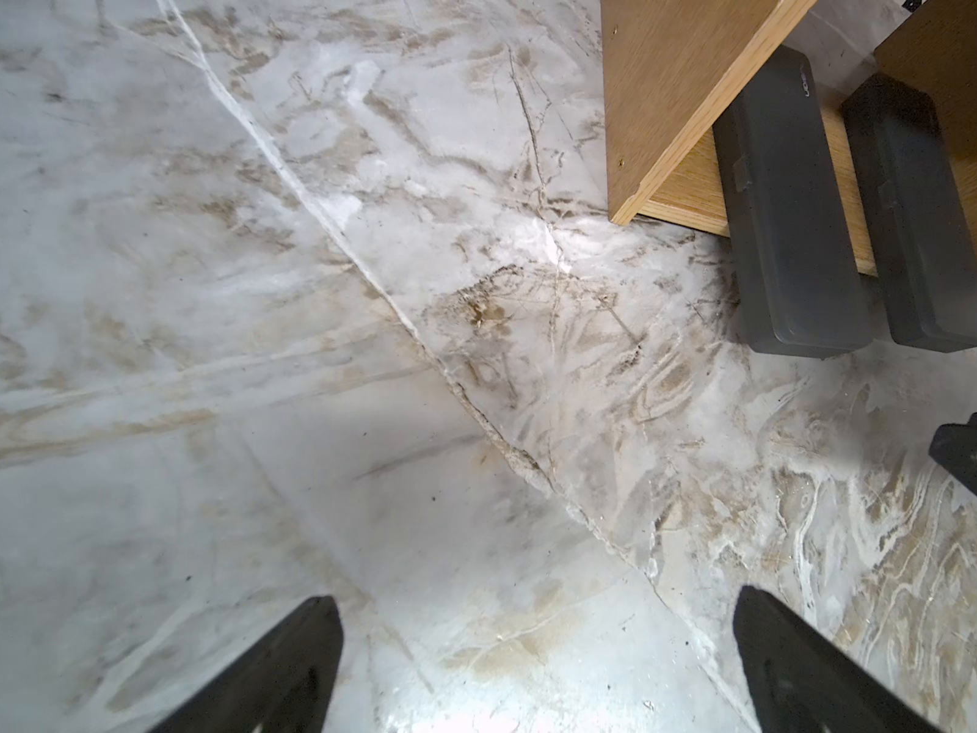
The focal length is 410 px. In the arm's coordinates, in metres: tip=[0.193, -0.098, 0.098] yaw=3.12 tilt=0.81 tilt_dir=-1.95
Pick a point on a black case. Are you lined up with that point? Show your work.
Black case: pixel (803, 306)
Where the gripper would land, going straight down: (463, 562)
Offset right in the image ~ 0.171 m
Offset up in the image ~ 0.120 m
Image right, in the arm's axes = (cos(yaw), sin(yaw)) = (cos(3.12), sin(3.12)) = (-1.000, 0.022)
Image up, in the arm's axes = (-sin(yaw), cos(yaw)) = (-0.022, -1.000)
Move = offset right * image right + offset up * image up = 0.171 * (-1.000, 0.022) + 0.120 * (-0.022, -1.000) = (-0.174, -0.116) m
New position = tip + move = (0.193, -0.098) + (-0.174, -0.116) = (0.019, -0.214) m
Length of the move = sqrt((-0.174)**2 + (-0.116)**2) = 0.209 m
Lined up (within 0.02 m)? 0.209 >= 0.02, so no
